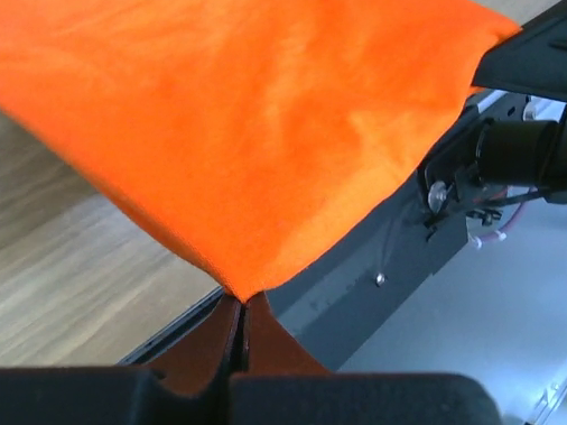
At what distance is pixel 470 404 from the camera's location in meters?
0.031

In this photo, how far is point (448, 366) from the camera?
487mm

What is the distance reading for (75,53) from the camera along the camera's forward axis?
0.196 meters

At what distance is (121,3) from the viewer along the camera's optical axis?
0.214 meters

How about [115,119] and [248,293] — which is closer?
[248,293]

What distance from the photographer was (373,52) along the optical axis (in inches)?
9.33

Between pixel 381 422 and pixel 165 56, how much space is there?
22.1 centimetres

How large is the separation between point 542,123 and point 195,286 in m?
0.336

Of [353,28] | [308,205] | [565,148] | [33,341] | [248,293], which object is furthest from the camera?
[565,148]

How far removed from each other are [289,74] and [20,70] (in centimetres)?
12.5

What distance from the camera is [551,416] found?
73.7cm

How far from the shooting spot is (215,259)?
0.141 meters

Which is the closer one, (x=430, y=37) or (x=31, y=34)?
(x=31, y=34)

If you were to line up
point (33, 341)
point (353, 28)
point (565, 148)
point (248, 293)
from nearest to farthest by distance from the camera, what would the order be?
point (248, 293), point (33, 341), point (353, 28), point (565, 148)

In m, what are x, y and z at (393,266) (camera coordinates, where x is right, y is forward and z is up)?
(0.098, 0.394, -0.048)

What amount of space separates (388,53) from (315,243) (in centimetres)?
12.3

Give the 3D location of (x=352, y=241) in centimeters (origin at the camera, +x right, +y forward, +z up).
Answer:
(5.5, 35.7, -2.4)

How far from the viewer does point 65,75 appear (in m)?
0.187

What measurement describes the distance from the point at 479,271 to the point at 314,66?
1.176 ft

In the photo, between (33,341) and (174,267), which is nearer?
(33,341)

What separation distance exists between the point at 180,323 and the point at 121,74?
0.491 ft

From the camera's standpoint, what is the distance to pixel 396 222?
0.388 metres

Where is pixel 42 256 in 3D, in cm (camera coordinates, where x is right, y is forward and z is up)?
(-12.2, 21.4, -2.2)
